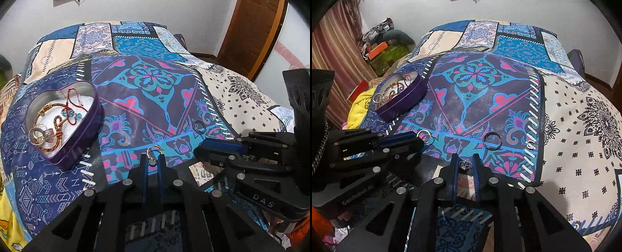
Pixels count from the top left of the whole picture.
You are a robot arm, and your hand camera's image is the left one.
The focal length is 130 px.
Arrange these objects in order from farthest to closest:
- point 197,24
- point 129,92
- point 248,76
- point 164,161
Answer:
point 197,24 → point 248,76 → point 129,92 → point 164,161

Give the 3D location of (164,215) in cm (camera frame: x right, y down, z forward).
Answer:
(0.9, 8.4, 9.5)

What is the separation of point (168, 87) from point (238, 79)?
0.183 m

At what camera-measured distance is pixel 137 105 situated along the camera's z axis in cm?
15.8

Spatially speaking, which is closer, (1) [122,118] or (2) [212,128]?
(1) [122,118]

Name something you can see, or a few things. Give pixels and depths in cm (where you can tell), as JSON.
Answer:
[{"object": "gold ring", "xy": [153, 153]}, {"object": "patchwork bedspread", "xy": [149, 93], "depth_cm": 16.8}]

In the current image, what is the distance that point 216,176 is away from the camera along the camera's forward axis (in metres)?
0.125

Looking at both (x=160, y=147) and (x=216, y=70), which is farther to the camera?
(x=216, y=70)

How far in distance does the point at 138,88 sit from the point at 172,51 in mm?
420

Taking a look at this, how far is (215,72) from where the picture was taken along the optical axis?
0.281m

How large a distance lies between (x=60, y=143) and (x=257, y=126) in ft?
0.872

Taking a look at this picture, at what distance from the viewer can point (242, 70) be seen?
1.353 metres

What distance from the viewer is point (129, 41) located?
0.442 metres

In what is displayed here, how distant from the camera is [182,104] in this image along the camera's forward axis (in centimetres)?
18.0

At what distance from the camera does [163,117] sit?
163mm

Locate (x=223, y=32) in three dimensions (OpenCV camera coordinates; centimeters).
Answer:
(111.3, -150.3, 136.7)

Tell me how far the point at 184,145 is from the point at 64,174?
0.144m

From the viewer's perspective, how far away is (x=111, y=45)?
0.404 m
